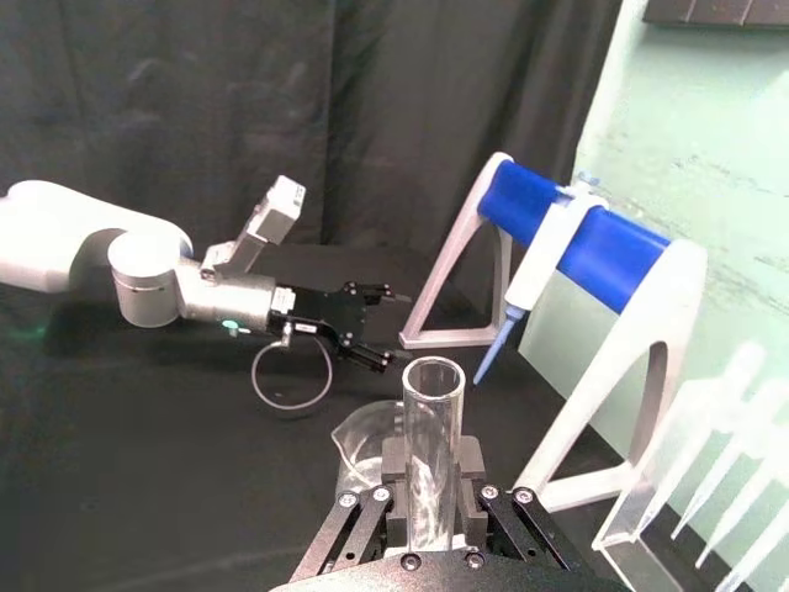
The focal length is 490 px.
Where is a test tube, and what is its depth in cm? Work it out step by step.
Position in the image: (434, 381)
Endpoints: (406, 453), (456, 453)
Span in the image = 456 - 406 = 50 px
Real span ≈ 1.4 cm
Depth = focal length * real span / span in the image = 490 * 1.4 / 50 = 13.7 cm
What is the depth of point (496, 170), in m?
0.583
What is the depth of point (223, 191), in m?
0.833
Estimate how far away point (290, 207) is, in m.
0.388
